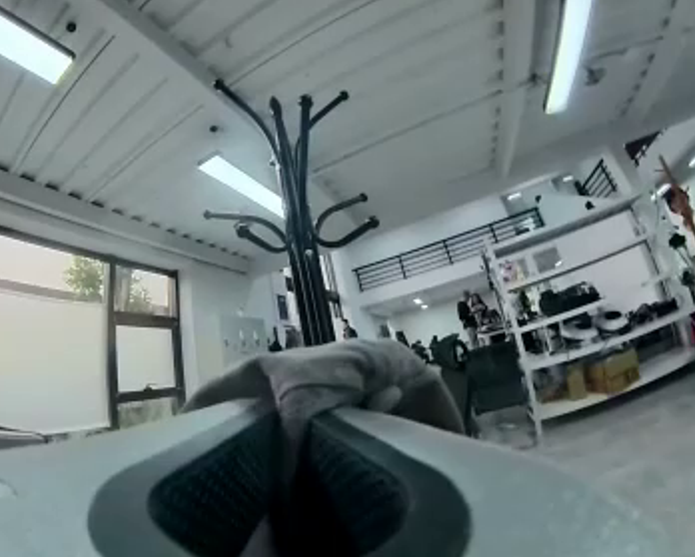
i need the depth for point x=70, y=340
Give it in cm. 207.6
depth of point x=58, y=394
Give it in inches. 72.7
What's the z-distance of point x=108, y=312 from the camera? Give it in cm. 246.9
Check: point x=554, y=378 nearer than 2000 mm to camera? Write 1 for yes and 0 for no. 0
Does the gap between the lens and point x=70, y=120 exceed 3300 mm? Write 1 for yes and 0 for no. 0
